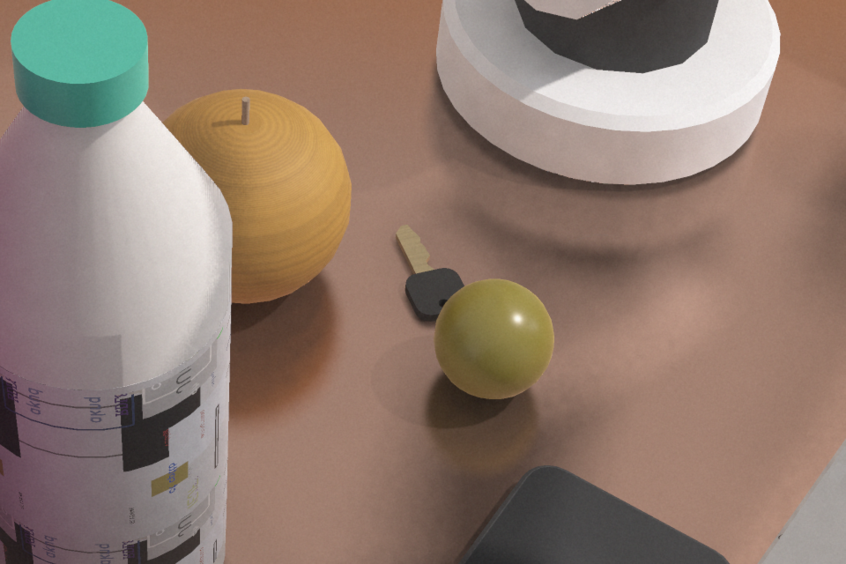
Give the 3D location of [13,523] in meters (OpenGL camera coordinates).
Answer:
(-0.112, -0.066, -0.490)

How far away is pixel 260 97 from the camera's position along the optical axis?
23.38 inches

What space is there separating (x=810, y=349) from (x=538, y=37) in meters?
0.155

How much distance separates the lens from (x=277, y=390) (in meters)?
0.594

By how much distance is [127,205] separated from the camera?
41.4cm

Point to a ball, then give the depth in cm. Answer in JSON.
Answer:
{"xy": [493, 338], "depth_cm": 57.2}

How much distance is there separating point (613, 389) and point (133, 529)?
0.193 m

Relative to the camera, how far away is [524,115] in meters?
0.659

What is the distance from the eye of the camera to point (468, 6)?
684 millimetres

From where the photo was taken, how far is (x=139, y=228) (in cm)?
41.7

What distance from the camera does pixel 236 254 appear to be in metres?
0.576

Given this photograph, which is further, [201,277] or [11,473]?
[11,473]

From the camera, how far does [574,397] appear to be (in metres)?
0.605

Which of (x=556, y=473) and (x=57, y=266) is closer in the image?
(x=57, y=266)

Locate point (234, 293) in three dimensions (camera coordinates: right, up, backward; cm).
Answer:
(-6.2, -0.4, -59.0)

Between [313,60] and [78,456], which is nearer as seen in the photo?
[78,456]

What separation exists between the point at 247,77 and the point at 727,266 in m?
0.199

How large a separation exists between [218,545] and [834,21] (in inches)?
14.83
